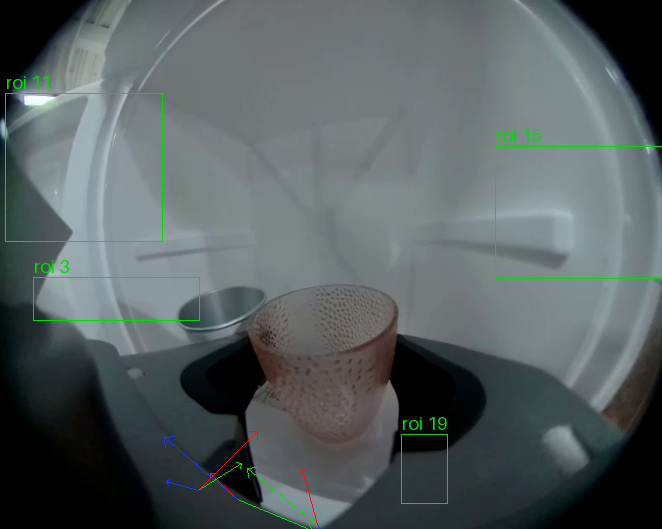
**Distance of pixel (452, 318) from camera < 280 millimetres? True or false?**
True.

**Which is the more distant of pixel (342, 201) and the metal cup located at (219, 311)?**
Pixel (342, 201), by depth.

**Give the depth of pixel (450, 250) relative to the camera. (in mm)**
141 millimetres or so.

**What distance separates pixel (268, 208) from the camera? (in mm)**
Roughly 189 millimetres from the viewpoint.

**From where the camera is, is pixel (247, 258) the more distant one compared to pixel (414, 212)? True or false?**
True.

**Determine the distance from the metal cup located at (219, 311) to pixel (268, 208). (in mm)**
Somewhere around 135 millimetres.

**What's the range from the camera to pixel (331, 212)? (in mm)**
Approximately 171 millimetres.

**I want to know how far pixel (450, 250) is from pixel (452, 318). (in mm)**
Around 82 millimetres.

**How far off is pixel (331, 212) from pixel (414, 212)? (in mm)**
Roughly 89 millimetres.

